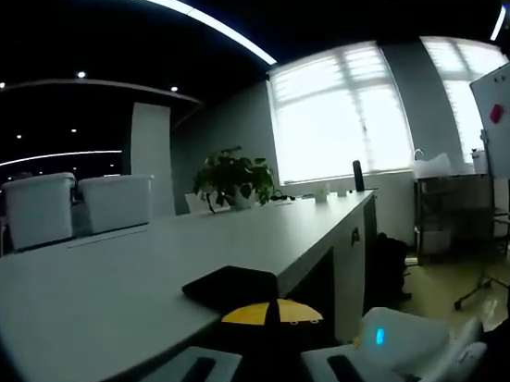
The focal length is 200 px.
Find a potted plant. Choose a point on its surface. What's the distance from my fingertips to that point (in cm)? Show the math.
Where the fingertips would meet: at (267, 281), depth ~ 12.4 cm
Potted plant: at (231, 176), depth ~ 92.5 cm
Ahead = object depth - fingertip depth = 92.5 - 12.4 = 80.1 cm
Right of the fingertips ~ -19.1 cm
Down from the fingertips ~ -19.8 cm
Straight-line distance = sqrt(ahead**2 + right**2 + down**2) = sqrt(80.1**2 + (-19.1)**2 + (-19.8)**2) = 84.7 cm
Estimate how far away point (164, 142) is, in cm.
278.0
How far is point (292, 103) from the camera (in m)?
2.385
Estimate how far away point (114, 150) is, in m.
3.236
